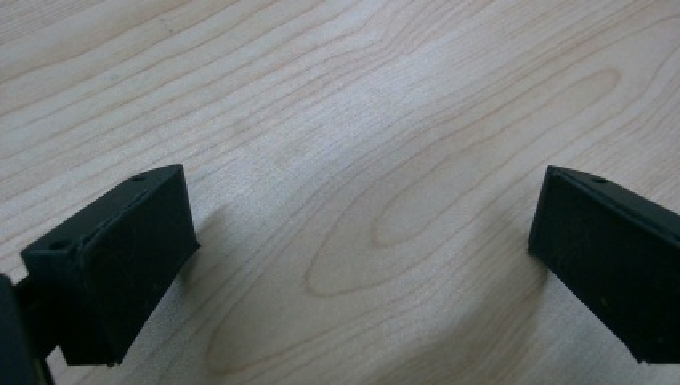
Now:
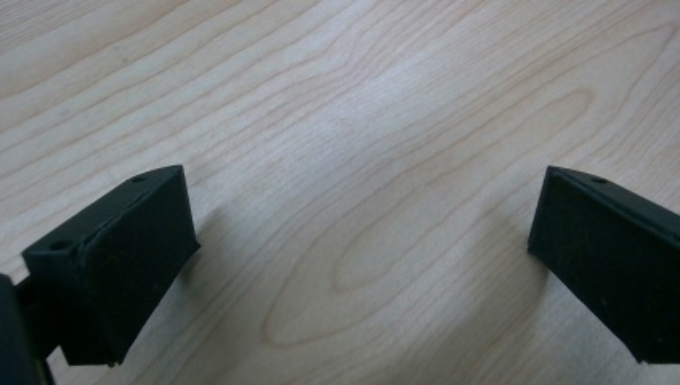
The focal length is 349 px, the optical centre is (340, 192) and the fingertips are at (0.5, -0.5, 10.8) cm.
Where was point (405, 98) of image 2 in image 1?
[439, 72]
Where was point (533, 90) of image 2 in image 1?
[562, 68]
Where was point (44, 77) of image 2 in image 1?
[94, 45]
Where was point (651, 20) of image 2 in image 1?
[676, 6]
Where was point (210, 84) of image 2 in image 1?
[252, 54]
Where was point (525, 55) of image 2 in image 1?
[554, 36]
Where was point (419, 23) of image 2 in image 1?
[451, 4]
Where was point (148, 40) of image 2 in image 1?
[192, 13]
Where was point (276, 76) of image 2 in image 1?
[315, 48]
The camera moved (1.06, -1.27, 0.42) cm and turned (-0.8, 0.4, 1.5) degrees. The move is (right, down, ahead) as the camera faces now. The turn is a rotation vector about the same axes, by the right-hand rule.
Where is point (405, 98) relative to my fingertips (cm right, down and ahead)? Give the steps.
In image 1: (439, 72)
Lens distortion: small
Without the rotation = (439, 72) rotated by (0.8, -0.4, -1.5) degrees = (434, 64)
Parallax in y = 64 - 98 = -34 px
Pixels from centre = 64 - 192 = -128 px
Depth = (focal length * move down - pixels from centre * move ahead) / parallax = (349 * (-1.27) - (-128) * 0.42) / (-34) = (-443.23 - (-53.76)) / (-34) = -389.47 / (-34) = 11.5 cm
Right of the camera = (x - centre x) * depth / focal length = (405 - 340) * 11.5 / 349 = 2.1 cm
Down from the camera = (y - centre y) * depth / focal length = (98 - 192) * 11.5 / 349 = -3.1 cm
Offset = (right, down, depth) - fingertips = (2.1, -3.1, 11.5) - (0.5, -0.5, 10.8) = (1.6, -2.6, 0.7) cm
Between the fingers? no
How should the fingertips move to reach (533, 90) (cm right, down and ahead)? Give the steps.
In image 1: (562, 68)
Lens distortion: small
Without the rotation = (562, 68) rotated by (0.8, -0.4, -1.5) degrees = (556, 57)
Parallax in y = 57 - 90 = -33 px
Pixels from centre = 57 - 192 = -135 px
Depth = (focal length * move down - pixels from centre * move ahead) / parallax = (349 * (-1.27) - (-135) * 0.42) / (-33) = (-443.23 - (-56.7)) / (-33) = -386.53 / (-33) = 11.7 cm
Right of the camera = (x - centre x) * depth / focal length = (533 - 340) * 11.7 / 349 = 6.5 cm
Down from the camera = (y - centre y) * depth / focal length = (90 - 192) * 11.7 / 349 = -3.4 cm
Offset = (right, down, depth) - fingertips = (6.5, -3.4, 11.7) - (0.5, -0.5, 10.8) = (6.0, -2.9, 0.9) cm
Between the fingers? no
